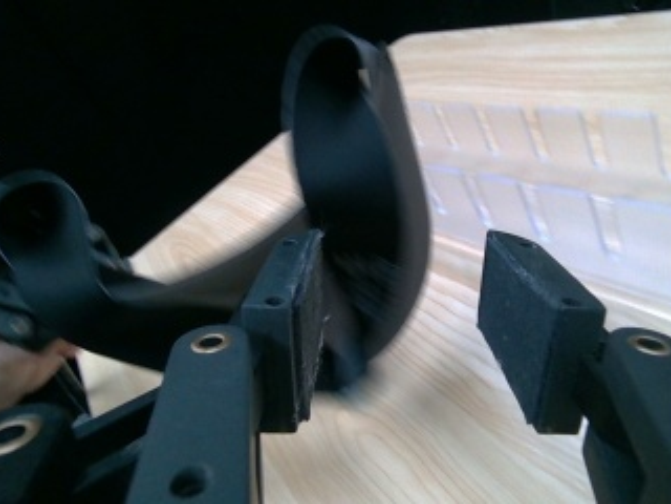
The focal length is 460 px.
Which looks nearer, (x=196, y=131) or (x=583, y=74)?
(x=583, y=74)

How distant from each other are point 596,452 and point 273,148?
577 millimetres

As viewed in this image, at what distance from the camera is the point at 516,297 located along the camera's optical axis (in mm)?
85

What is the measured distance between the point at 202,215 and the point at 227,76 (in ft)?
1.740

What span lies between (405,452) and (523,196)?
0.484 ft

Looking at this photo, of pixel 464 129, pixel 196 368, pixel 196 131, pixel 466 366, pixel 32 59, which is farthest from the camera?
pixel 196 131

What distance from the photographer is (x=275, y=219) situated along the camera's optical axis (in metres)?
0.469

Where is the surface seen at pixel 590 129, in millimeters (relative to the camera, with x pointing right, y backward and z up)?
(148, -254, 71)

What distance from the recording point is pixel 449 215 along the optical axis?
307 mm

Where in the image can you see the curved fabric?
(363, 190)

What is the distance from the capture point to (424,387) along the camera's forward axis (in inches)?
9.92

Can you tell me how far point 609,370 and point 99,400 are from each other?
1.369ft

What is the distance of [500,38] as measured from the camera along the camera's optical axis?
525mm

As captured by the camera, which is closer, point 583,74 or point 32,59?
point 583,74

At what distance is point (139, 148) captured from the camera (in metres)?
0.949

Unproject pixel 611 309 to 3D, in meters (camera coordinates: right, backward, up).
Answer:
(0.144, -0.229, -0.030)

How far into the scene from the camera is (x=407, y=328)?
28.7 cm

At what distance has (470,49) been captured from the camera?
54.5 cm

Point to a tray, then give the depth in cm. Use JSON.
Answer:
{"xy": [602, 179], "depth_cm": 27.1}
